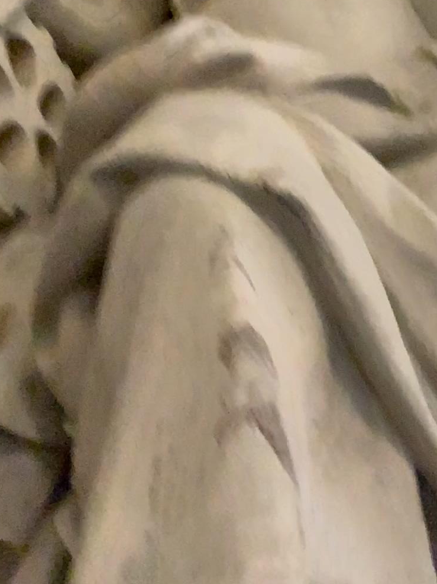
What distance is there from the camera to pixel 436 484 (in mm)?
1220

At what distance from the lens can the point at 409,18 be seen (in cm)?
208

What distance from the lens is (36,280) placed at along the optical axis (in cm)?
142

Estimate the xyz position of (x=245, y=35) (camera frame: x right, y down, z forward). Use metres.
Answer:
(0.05, -0.53, 1.92)

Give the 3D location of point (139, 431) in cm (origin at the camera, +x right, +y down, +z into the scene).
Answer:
(-9, 15, 106)

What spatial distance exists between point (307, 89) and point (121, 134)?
436mm

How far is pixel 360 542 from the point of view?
119cm

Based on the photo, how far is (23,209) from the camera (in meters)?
1.88

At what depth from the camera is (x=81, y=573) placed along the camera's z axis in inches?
40.7

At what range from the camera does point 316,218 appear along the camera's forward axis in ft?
3.67

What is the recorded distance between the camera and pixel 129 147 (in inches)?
47.9

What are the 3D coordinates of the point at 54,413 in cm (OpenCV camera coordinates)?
(-27, 20, 162)

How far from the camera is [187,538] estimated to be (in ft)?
3.19
